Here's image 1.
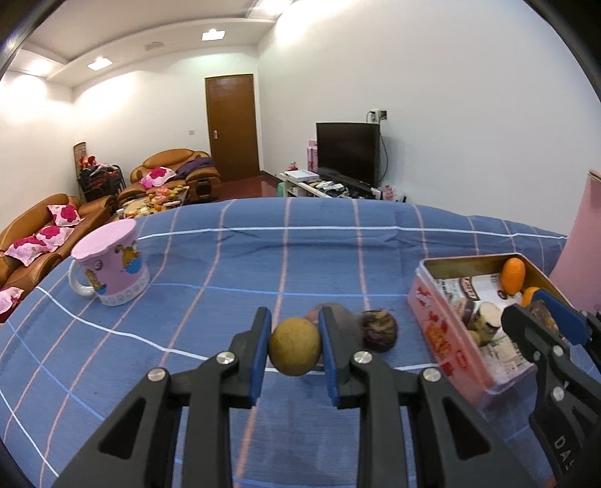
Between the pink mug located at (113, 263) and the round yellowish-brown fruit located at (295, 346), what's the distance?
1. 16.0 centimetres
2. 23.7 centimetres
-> 2. 23.7 centimetres
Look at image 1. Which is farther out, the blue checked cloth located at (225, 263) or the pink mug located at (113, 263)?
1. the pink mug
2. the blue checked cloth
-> 2. the blue checked cloth
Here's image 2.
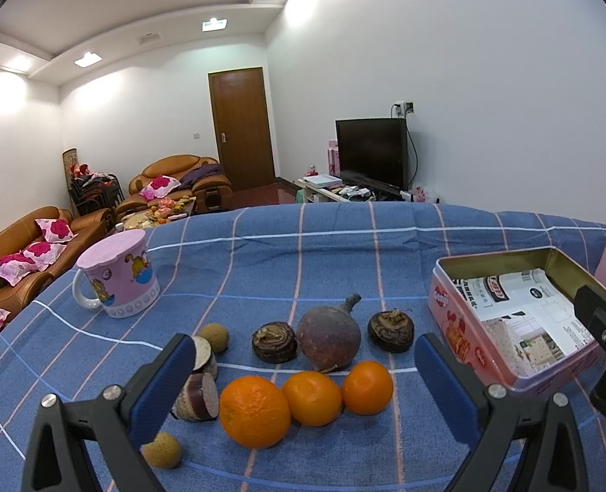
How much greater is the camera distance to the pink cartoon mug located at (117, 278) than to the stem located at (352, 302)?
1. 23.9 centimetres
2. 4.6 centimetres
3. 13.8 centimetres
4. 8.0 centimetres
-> 2. 4.6 centimetres
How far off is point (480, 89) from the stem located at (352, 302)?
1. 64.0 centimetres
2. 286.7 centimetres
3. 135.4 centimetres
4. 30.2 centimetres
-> 3. 135.4 centimetres
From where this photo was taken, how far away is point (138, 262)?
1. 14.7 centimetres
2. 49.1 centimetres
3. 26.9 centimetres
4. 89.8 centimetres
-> 3. 26.9 centimetres
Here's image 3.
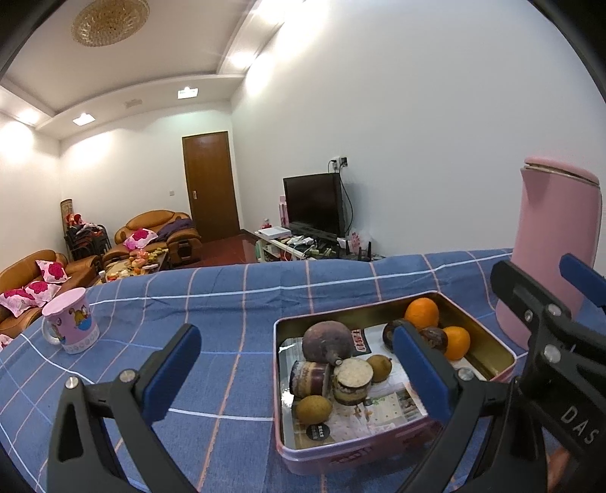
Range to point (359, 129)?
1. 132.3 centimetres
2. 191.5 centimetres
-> 1. 132.3 centimetres
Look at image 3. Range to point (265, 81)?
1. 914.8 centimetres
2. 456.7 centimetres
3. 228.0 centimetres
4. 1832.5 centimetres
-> 3. 228.0 centimetres
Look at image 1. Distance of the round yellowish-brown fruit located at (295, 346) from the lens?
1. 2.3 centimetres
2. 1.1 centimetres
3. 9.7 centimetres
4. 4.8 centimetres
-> 3. 9.7 centimetres
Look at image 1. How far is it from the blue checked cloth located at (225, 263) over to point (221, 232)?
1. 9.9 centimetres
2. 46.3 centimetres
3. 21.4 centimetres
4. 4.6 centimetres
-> 4. 4.6 centimetres
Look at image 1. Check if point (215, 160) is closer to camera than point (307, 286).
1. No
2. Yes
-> 1. No
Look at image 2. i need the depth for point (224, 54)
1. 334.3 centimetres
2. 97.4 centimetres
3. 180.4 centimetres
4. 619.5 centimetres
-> 1. 334.3 centimetres
